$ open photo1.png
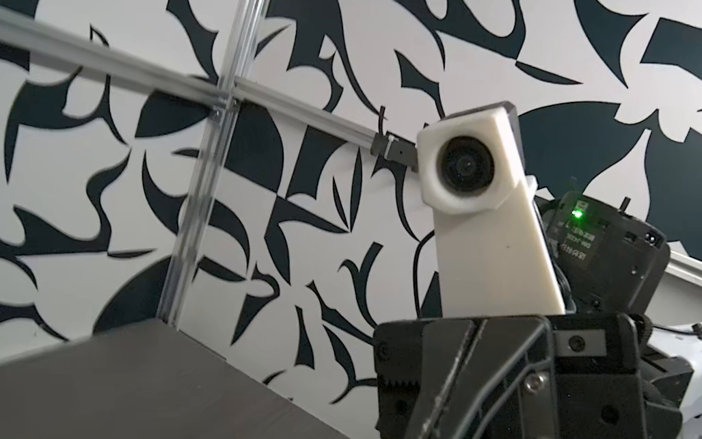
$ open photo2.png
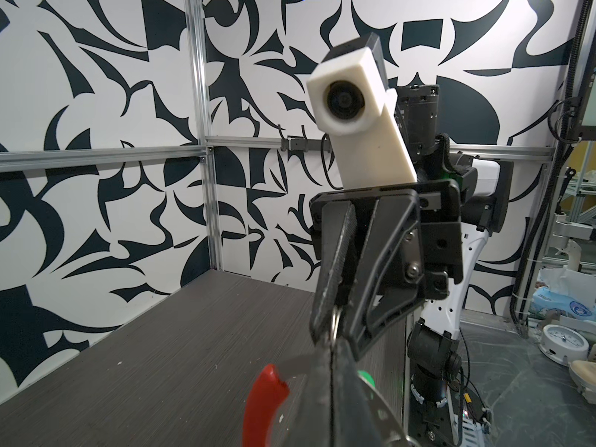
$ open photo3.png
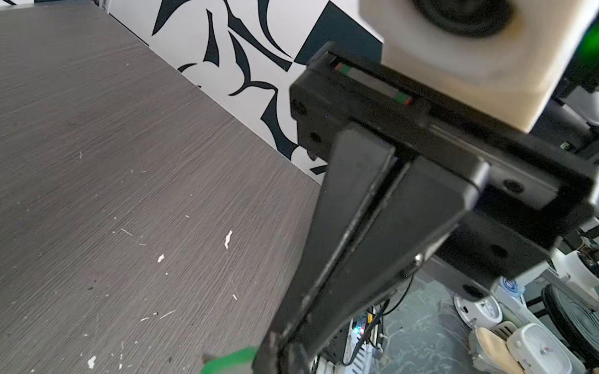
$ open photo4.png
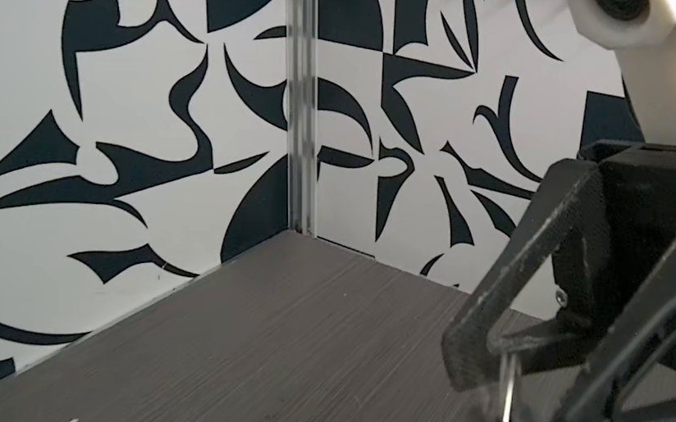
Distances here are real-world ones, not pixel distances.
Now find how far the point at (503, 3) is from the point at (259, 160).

roughly 45.7 centimetres

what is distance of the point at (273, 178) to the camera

roughly 98.2 centimetres

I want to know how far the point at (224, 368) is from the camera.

roughly 69.9 centimetres

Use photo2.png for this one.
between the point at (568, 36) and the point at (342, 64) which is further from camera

the point at (568, 36)

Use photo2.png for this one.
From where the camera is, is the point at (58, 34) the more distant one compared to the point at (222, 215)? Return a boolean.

false

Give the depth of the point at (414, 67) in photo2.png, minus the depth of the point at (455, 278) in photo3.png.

45.9 centimetres

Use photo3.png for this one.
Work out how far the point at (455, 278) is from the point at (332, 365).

roughly 40.5 centimetres

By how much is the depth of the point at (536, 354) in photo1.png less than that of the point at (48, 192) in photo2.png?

45.3 centimetres

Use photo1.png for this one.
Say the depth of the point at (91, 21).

roughly 65.8 centimetres

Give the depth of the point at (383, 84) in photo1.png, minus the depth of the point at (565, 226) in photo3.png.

68.3 centimetres

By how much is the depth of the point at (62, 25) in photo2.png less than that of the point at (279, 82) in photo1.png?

30.5 centimetres

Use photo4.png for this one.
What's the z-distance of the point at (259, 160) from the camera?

roughly 94.9 centimetres

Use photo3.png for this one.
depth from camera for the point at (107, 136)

roughly 51.8 centimetres

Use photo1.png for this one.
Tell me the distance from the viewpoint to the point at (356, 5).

roughly 80.9 centimetres

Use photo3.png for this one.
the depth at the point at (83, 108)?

roughly 52.5 centimetres

